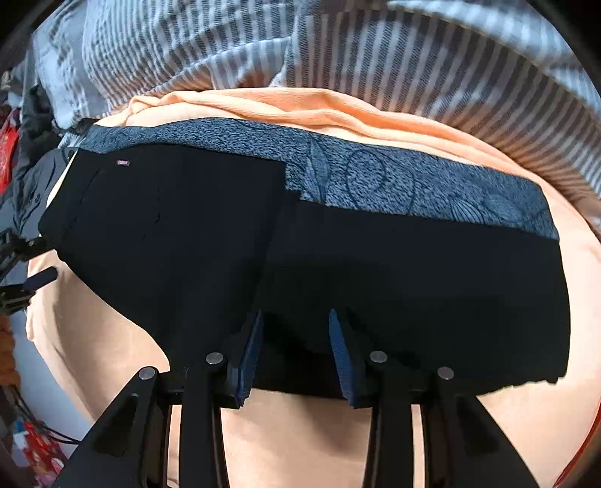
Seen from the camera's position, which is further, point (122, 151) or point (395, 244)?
point (122, 151)

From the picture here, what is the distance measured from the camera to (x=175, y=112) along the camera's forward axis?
222 millimetres

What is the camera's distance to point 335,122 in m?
0.190

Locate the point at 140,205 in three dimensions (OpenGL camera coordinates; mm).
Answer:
(-144, 46, -180)

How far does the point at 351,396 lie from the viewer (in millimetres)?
65

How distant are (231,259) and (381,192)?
111 millimetres

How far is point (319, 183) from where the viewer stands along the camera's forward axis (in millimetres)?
156

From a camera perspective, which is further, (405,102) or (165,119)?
(165,119)

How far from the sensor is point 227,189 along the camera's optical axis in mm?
167

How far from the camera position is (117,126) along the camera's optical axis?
24.5 centimetres

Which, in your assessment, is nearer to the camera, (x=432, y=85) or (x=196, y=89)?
(x=432, y=85)

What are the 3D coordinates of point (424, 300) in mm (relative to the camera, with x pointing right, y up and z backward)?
(80, -29, -123)

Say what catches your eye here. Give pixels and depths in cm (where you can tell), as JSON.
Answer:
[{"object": "black pants", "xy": [301, 255], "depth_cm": 14.4}, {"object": "striped blanket", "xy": [338, 49]}, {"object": "blue fleecy cloth", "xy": [376, 176]}, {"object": "orange sheet", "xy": [124, 338]}]

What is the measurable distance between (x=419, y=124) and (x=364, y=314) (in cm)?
17.9

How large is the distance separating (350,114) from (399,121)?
0.157ft

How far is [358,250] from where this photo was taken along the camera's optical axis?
0.139 m

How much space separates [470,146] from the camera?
157mm

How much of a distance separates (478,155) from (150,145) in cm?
33.9
